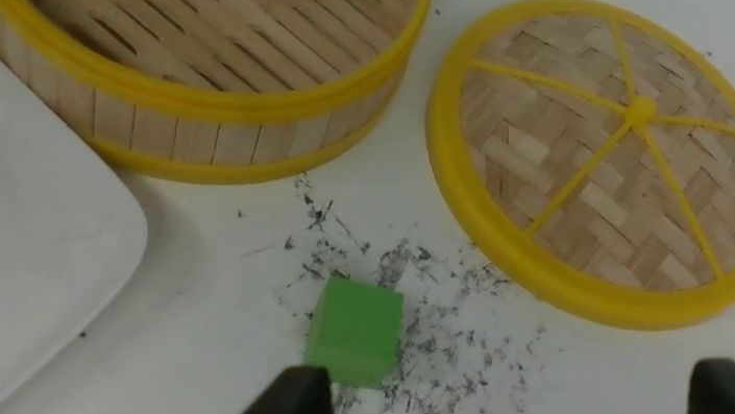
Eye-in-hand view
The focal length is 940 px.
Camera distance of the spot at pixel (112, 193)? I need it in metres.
approximately 0.407 metres
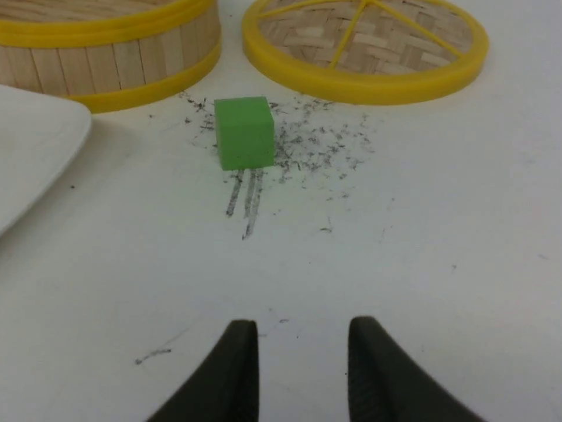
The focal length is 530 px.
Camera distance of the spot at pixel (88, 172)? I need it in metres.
approximately 0.304 metres
